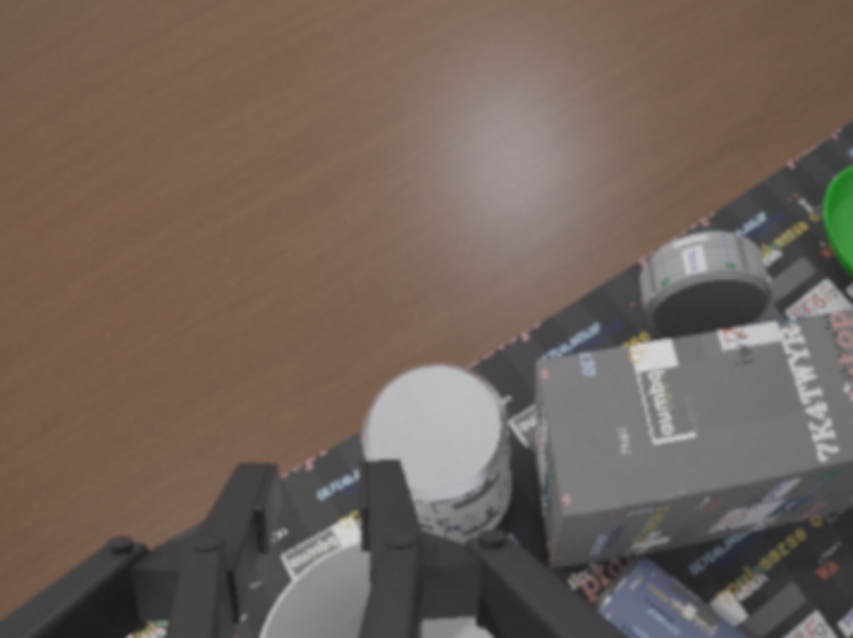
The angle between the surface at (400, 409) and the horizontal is 0°.
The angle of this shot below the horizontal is 59°.
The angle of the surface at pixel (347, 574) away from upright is 4°.
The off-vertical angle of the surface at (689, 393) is 90°.
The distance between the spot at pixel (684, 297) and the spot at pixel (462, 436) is 176 millimeters.
